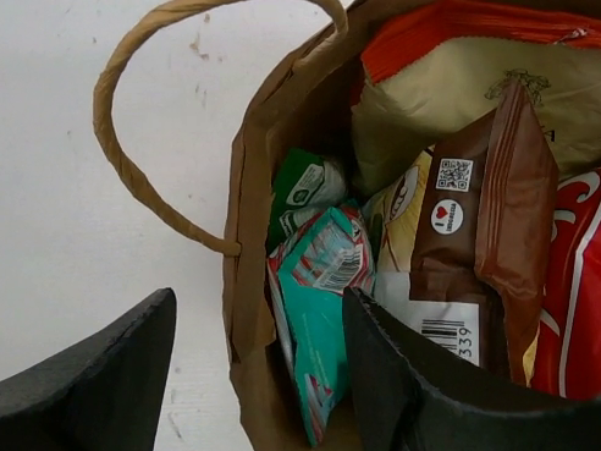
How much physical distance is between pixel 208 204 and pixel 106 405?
1.153 ft

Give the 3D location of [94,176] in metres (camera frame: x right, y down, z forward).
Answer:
(-0.186, -0.044, 0.422)

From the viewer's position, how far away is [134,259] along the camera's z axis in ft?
1.38

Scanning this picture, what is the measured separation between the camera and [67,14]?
43.0cm

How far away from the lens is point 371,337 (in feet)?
0.35

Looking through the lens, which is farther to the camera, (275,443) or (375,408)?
(275,443)

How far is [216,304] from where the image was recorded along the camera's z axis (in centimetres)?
42.5

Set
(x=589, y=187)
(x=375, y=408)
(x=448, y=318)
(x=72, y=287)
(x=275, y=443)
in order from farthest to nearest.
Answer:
1. (x=72, y=287)
2. (x=589, y=187)
3. (x=448, y=318)
4. (x=275, y=443)
5. (x=375, y=408)

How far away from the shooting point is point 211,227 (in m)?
0.43

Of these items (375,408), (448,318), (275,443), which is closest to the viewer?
(375,408)

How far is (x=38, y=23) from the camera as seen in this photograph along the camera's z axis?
426 millimetres

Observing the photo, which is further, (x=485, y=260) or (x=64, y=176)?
(x=64, y=176)

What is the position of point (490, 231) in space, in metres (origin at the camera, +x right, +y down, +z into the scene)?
(0.085, 0.003, 0.214)

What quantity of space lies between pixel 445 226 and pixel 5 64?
0.42 meters

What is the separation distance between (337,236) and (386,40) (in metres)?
0.09

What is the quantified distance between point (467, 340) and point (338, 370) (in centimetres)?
7.2

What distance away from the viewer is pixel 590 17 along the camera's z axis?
19.9 cm

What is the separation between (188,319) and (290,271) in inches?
8.22

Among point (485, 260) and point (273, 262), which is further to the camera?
point (273, 262)

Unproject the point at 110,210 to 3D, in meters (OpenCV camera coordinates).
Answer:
(-0.171, -0.013, 0.421)

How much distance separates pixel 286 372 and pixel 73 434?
0.555 ft

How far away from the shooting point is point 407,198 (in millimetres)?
240

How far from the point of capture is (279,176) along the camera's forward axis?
0.25 metres
